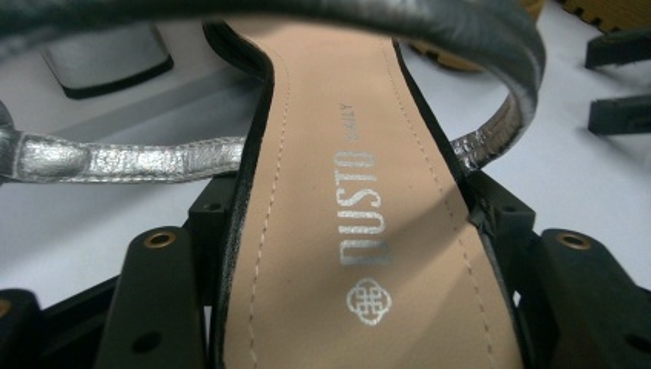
(1) The point at <22, 266> closer than the point at <464, 80>? Answer yes or no.
Solution: yes
(2) Answer this for the image: the point at <650, 177> closer to the camera than the point at <109, 96>? Answer yes or no.
Solution: no
(3) What is the distance between the camera and the point at <166, 53>? Reply in plain English.
Solution: Its depth is about 0.170 m.
(4) What is the distance between the camera and the point at <605, 119>? Reply in plain English.
Solution: I'd say 0.206 m.
(5) How far does the camera sit from the point at <174, 306>? Reply in plain English.
Solution: It's 0.053 m away.
(6) Any idea how far the point at <109, 96> is from the point at <464, 80>? Reply in plain English.
Solution: I'd say 0.211 m.
